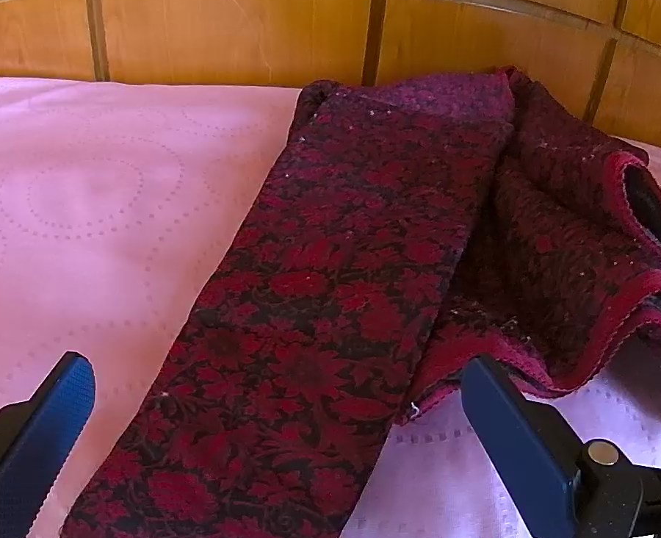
The point at (639, 201) is at a depth of 18.7 cm.
Between the point at (188, 218) and the point at (147, 306), the nearer to the camera turns out to be the point at (147, 306).
As the crow flies, the point at (147, 306) to the point at (172, 287) is 2.1 cm.
The distance separating the point at (156, 54) and the point at (639, 201) is roughly 56.7 cm.
Depth comparison of the point at (349, 522) and the point at (172, 287): the farther is the point at (172, 287).
Comparing the point at (156, 54) and the point at (638, 366), the more distant object is the point at (156, 54).
